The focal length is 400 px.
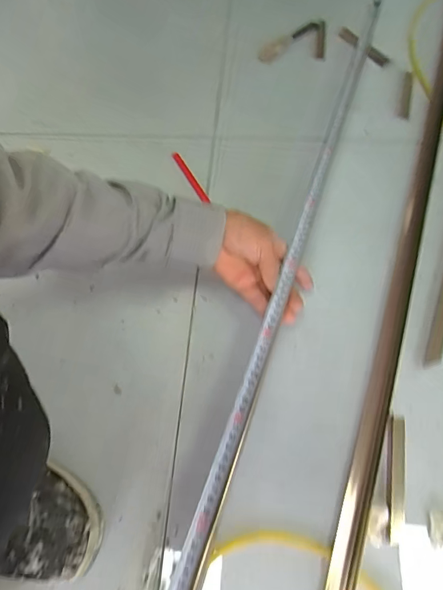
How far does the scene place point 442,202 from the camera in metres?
0.610

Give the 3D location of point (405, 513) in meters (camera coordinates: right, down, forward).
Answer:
(0.192, 0.229, 0.424)

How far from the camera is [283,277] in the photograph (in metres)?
0.491

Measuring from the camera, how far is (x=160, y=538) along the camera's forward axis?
0.430m

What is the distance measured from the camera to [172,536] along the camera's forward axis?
0.429 meters

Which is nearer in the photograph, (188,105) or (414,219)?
(414,219)

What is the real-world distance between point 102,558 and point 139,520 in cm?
5.0

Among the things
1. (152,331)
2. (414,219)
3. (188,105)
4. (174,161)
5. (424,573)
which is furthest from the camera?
(188,105)

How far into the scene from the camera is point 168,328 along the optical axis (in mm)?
547

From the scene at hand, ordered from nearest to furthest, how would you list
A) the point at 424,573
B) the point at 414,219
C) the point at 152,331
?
the point at 424,573 < the point at 152,331 < the point at 414,219

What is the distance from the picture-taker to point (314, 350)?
0.529m

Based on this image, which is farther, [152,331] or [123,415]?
[152,331]

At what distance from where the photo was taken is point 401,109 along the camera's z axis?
2.275 feet

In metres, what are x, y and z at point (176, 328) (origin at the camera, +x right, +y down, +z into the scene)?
(-0.060, 0.045, 0.545)

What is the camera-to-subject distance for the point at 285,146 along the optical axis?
28.03 inches

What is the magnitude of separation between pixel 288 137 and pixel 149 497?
59.4 centimetres

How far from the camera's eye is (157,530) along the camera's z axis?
0.433m

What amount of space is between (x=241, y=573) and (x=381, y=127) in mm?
683

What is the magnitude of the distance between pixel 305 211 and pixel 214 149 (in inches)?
9.33

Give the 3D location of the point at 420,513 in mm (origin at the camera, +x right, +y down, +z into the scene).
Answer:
(209, 230, 426)

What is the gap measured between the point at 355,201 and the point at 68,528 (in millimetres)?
595

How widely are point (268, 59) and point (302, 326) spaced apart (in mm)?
553

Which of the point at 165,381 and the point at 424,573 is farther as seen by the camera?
the point at 165,381
